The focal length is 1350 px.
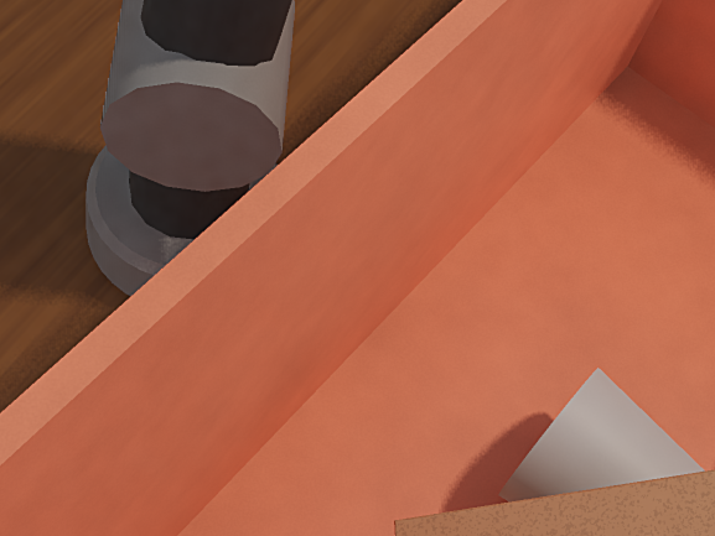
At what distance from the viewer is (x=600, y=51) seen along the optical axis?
2.052ft

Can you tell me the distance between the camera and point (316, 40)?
27.43 inches

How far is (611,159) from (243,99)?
0.872 feet

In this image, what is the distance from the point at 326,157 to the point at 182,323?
0.063 meters

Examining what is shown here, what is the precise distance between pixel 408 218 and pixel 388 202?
44mm

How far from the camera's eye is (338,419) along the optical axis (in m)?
0.587

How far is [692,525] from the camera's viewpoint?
0.427 m

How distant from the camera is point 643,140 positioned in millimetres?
695

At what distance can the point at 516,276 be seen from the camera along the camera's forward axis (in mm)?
639

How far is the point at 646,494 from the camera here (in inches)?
17.18

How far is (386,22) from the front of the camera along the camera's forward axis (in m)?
0.711

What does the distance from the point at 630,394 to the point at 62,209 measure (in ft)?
0.896

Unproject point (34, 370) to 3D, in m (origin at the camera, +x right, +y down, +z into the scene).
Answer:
(-0.138, 0.044, 0.578)

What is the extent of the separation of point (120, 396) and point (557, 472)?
0.721 feet

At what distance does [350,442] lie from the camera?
58.2 centimetres

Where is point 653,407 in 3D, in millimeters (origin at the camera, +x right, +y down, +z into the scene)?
(135, 64, 616)

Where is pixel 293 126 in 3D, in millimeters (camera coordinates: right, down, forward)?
(-32, -70, 666)
